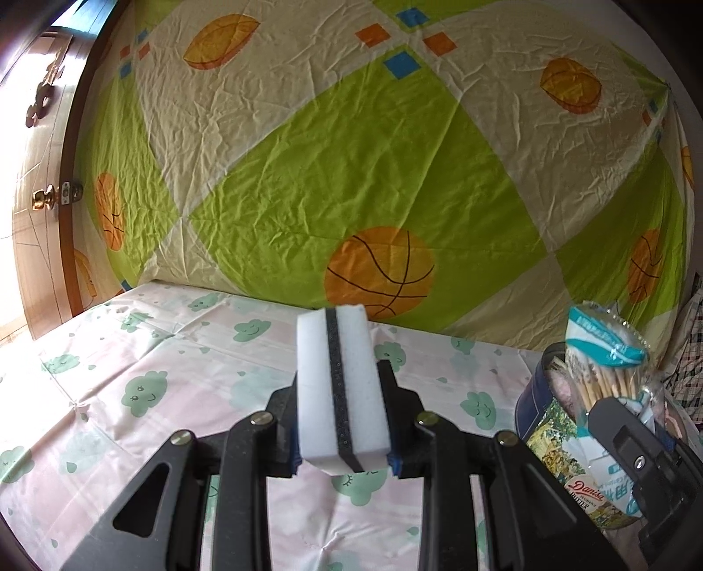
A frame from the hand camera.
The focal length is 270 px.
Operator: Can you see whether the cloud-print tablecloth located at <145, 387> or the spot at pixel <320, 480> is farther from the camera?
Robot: the cloud-print tablecloth located at <145, 387>
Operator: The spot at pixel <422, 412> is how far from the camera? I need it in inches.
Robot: 3.2 in
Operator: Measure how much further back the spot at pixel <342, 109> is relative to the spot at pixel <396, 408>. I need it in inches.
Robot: 7.5 in
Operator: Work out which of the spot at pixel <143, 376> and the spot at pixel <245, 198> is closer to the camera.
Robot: the spot at pixel <143, 376>
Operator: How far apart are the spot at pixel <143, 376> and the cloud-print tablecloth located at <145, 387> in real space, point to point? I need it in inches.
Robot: 0.7 in
